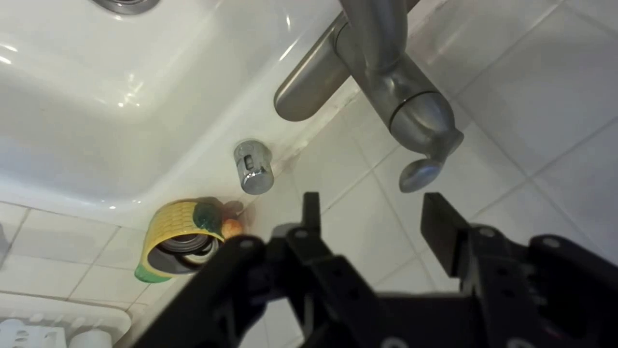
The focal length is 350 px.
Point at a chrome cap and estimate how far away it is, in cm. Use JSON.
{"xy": [255, 167], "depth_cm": 44.0}
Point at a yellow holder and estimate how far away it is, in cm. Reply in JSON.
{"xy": [174, 232], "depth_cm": 46.9}
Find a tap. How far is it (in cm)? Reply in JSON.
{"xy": [386, 91], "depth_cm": 29.6}
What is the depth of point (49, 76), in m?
0.538
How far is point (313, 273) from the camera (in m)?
0.095
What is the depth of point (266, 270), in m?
0.114
